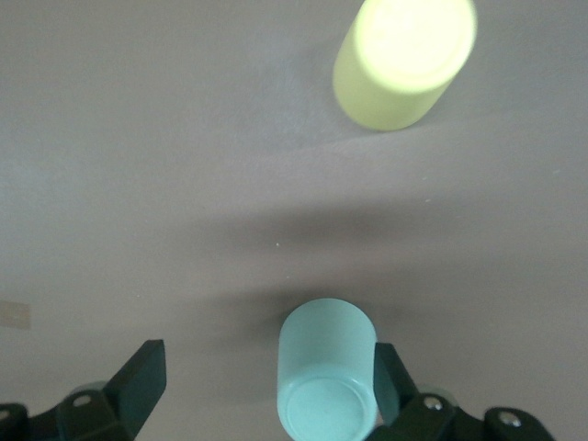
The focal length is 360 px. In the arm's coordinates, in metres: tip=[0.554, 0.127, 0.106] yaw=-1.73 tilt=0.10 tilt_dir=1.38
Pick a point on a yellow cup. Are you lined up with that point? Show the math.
Yellow cup: pixel (405, 48)
Going straight down, the gripper lands at: (295, 283)
Offset right in the image ≈ 0.063 m
Offset up in the image ≈ 0.140 m
Image right, in the arm's axes = (cos(yaw), sin(yaw)) = (cos(-1.73), sin(-1.73)) = (-0.159, -0.987)
Image up, in the arm's axes = (-sin(yaw), cos(yaw)) = (0.987, -0.159)
Move = offset right × image right + offset up × image up = 0.063 × (-0.159, -0.987) + 0.140 × (0.987, -0.159) = (0.128, -0.084) m
Target = tip + move = (0.554, 0.127) + (0.128, -0.084) = (0.682, 0.043) m
Length of the move = √(0.128² + (-0.084)²) = 0.153 m
Lined up (within 0.02 m)? 0.153 ≥ 0.02, so no
